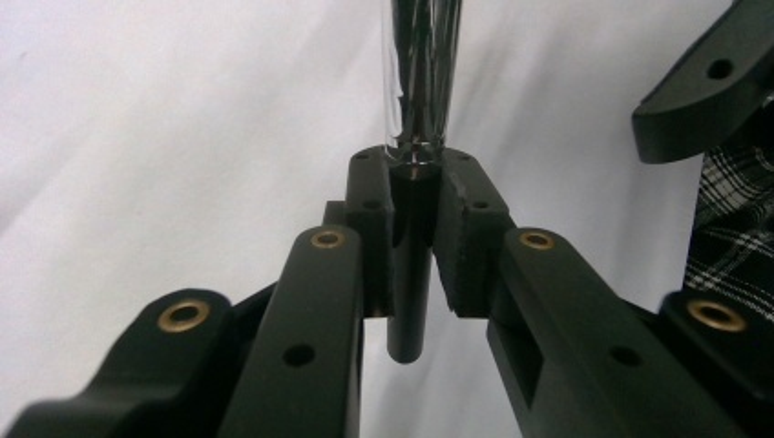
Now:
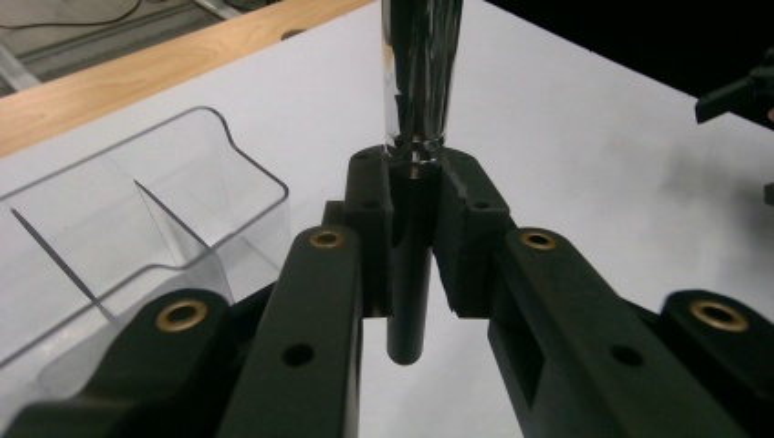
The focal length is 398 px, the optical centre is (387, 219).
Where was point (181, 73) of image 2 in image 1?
out of view
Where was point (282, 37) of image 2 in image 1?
out of view
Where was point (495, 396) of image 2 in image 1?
hidden
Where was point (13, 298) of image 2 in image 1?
out of view
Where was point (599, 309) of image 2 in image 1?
on the gripper
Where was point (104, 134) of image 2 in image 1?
out of view
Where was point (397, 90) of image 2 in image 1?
moved
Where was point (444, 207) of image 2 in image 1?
on the gripper
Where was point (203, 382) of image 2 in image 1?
on the gripper
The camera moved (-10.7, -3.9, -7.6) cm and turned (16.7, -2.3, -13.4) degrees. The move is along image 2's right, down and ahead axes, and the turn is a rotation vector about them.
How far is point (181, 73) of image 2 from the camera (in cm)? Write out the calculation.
Same point in image 1: out of view, so can't triangulate
Depth ≈ 39.4 cm
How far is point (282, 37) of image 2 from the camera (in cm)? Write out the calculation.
Same point in image 1: out of view, so can't triangulate
Depth ≈ 46.1 cm
